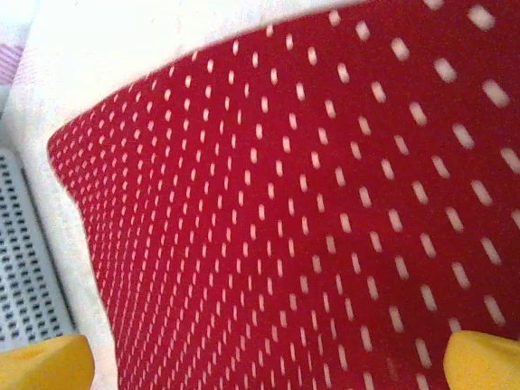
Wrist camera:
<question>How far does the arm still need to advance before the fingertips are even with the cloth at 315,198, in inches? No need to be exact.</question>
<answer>2 inches</answer>
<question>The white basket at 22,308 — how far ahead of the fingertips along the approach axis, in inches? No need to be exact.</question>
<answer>10 inches</answer>
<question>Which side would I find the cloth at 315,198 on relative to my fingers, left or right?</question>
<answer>Right</answer>
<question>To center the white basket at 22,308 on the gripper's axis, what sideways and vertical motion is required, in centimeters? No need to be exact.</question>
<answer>Left: 27 centimeters, down: 19 centimeters</answer>
